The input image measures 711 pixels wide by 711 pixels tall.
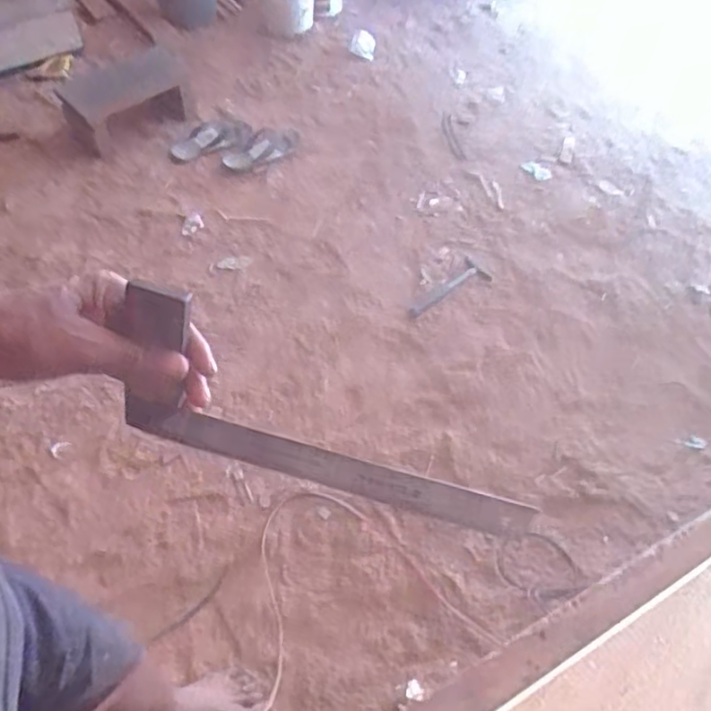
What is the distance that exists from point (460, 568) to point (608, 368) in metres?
0.598

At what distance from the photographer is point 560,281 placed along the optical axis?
1640 mm

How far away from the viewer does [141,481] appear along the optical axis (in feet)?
4.272

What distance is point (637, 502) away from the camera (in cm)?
134.7

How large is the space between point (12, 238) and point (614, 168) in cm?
168.0

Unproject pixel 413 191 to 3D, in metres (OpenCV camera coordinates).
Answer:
(0.163, -0.459, 1.786)

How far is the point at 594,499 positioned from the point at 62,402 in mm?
1171

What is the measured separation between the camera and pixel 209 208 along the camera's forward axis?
169.1cm

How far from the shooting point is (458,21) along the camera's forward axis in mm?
2467

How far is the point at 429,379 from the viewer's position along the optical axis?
1449 millimetres

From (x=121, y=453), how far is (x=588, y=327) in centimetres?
111.4

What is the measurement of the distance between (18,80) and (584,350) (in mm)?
1713

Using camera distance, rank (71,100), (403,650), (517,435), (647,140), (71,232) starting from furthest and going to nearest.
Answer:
(647,140) > (71,100) > (71,232) > (517,435) > (403,650)

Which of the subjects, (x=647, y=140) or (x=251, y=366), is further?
(x=647, y=140)

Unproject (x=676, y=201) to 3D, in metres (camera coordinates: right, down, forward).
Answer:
(0.941, -0.452, 1.877)

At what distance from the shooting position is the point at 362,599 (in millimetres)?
1209

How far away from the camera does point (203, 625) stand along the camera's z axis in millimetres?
1156

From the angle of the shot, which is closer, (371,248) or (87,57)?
(371,248)

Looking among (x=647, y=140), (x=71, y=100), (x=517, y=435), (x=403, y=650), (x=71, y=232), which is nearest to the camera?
(x=403, y=650)

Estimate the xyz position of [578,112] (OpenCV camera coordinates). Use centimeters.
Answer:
(70.0, -76.1, 200.8)

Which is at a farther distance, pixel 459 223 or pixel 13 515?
pixel 459 223

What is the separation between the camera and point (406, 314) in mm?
1576

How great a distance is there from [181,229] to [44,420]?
23.19 inches
